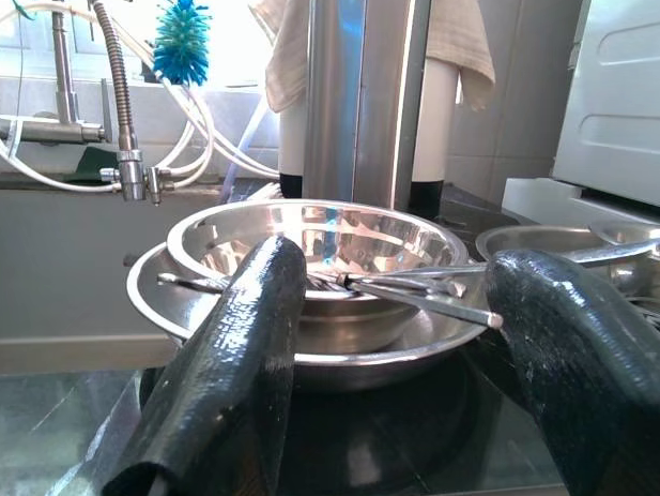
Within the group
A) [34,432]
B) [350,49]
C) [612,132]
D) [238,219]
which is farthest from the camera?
[612,132]

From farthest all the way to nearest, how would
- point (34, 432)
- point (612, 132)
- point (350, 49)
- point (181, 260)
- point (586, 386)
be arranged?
point (612, 132)
point (350, 49)
point (181, 260)
point (34, 432)
point (586, 386)

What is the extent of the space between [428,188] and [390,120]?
0.154 metres

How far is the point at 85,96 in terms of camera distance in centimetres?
54.2

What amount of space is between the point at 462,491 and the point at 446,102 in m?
0.450

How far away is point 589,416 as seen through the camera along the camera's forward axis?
2.50 inches

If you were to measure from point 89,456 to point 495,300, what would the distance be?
13.1 centimetres

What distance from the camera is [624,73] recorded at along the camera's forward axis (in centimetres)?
44.4

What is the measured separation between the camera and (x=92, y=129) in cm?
53.8

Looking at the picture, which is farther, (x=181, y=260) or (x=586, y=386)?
(x=181, y=260)

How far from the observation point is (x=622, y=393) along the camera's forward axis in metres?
0.058

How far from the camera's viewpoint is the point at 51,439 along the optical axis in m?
0.143

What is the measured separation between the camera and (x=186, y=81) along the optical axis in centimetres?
45.4

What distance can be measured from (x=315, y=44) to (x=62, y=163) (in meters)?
0.388

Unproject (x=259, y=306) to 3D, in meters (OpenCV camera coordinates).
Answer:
(-0.011, 0.009, 0.070)

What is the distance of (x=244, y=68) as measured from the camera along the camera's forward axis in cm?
63.6

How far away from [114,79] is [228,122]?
17.5 cm

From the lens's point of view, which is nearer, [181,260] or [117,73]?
[181,260]

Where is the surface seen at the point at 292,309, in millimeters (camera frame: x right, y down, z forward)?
(-7, 11, 81)

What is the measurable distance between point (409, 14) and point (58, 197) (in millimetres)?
461

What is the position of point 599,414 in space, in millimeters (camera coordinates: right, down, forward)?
(39, 24, 61)

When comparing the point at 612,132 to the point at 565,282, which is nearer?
the point at 565,282

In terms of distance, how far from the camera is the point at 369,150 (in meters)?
0.397
